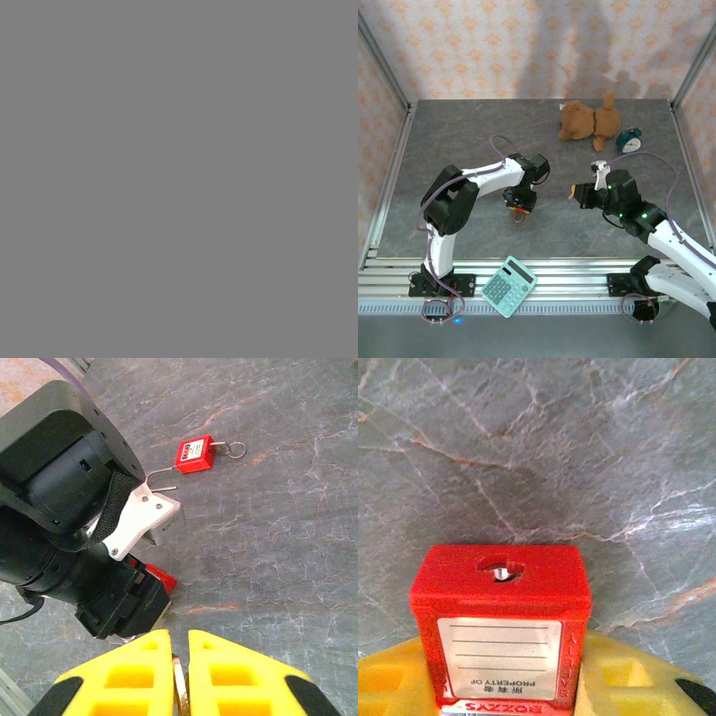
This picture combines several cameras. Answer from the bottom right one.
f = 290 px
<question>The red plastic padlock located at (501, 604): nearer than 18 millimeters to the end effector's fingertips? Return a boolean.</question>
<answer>false</answer>
